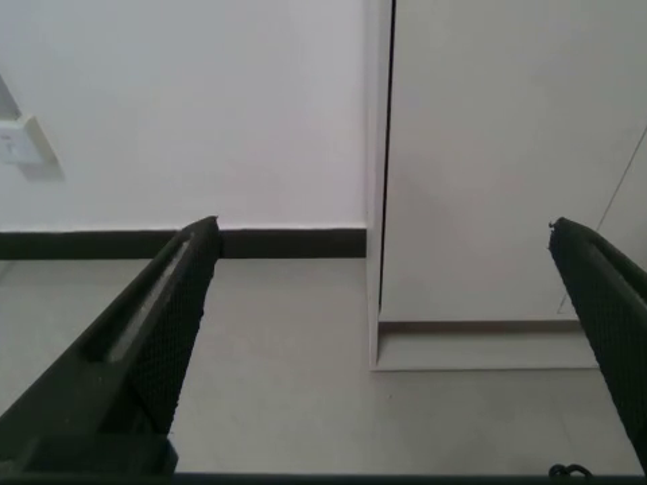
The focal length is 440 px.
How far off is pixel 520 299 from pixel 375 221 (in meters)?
0.256

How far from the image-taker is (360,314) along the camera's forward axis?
0.811 metres

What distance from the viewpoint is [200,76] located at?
2.321 ft

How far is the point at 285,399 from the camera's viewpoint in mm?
702

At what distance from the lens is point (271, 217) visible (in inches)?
34.47

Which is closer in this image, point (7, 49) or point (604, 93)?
point (604, 93)

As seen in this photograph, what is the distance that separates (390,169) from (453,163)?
6.8 centimetres

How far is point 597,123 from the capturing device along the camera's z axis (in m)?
0.422

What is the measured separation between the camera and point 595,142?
435mm

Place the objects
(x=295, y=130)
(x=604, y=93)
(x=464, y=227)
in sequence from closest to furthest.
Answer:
(x=604, y=93) → (x=464, y=227) → (x=295, y=130)

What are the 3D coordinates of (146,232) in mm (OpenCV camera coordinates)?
(-356, -20, 897)

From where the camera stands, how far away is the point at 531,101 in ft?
1.350

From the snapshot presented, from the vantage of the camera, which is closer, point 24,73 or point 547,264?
point 547,264

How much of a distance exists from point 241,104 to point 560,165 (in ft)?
1.645

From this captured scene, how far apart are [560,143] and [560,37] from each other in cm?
10.9

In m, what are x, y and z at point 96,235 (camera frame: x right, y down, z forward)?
(-0.458, -0.014, 0.904)

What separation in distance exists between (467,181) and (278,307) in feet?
1.565

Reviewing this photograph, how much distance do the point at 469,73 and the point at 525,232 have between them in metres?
0.216

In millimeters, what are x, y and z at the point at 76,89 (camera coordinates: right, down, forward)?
(-402, -249, 732)

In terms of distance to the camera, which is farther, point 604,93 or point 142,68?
point 142,68

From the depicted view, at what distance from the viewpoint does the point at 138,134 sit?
77.5 centimetres

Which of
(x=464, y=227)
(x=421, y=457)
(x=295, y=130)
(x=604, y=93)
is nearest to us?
(x=604, y=93)

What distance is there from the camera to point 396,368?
706 mm
